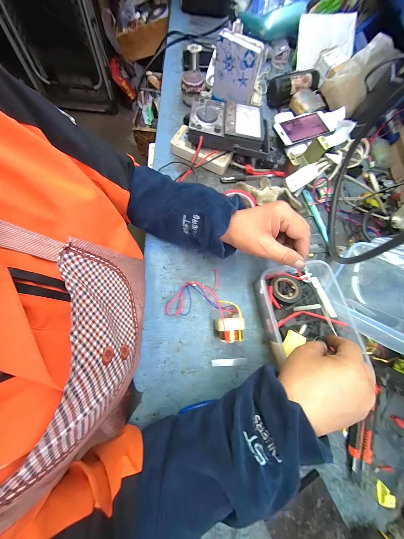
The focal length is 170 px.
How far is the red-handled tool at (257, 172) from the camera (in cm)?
42.7
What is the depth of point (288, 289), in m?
0.310
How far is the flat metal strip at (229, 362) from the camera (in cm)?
31.6
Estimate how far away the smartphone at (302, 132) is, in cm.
44.0
